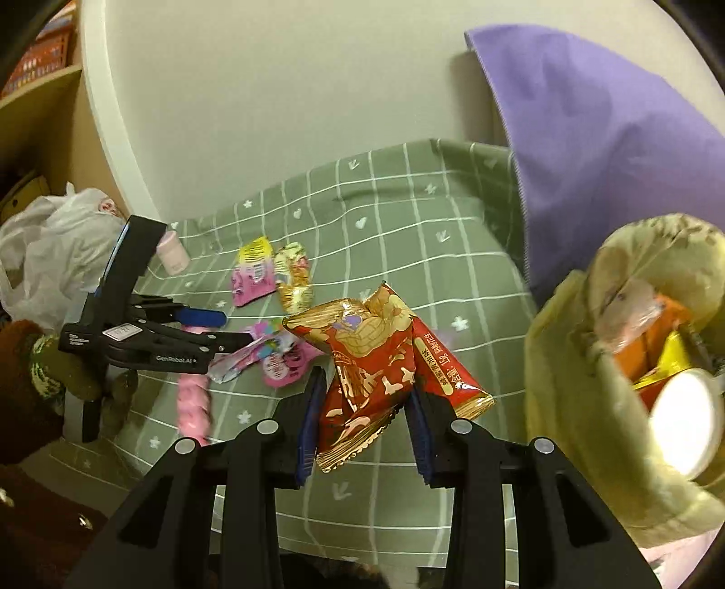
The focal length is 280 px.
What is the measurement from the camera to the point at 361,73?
27.2cm

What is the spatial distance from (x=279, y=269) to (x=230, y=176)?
0.714ft

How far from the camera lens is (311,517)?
15.2 cm

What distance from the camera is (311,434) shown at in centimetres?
8.4

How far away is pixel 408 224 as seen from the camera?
0.307 m

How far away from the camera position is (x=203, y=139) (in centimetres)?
34.0

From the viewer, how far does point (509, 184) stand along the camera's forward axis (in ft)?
0.864

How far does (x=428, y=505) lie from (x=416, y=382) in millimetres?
118

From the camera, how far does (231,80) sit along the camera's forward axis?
27.4 cm

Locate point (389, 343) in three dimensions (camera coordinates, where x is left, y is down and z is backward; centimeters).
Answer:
(-1.1, 1.6, -11.2)

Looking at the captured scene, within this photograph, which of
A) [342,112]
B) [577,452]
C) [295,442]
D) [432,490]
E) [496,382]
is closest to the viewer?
[295,442]

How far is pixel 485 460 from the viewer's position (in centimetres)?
6.0

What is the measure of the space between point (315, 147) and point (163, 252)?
0.306 meters

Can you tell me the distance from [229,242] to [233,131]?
0.611 feet

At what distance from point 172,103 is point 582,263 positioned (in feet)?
2.071

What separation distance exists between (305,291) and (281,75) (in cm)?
30.2

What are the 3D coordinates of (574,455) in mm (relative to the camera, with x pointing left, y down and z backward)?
(-111, 79, -99)

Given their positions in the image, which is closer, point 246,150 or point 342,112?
point 342,112

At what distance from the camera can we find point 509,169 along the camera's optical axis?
24.7 cm

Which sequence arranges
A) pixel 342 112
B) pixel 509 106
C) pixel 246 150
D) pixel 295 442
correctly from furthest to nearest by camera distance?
pixel 246 150, pixel 342 112, pixel 509 106, pixel 295 442

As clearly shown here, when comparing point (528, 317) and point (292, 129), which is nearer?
point (528, 317)

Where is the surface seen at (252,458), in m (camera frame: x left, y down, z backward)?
(0.029, 0.041, -0.063)

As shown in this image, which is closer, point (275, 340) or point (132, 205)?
point (275, 340)
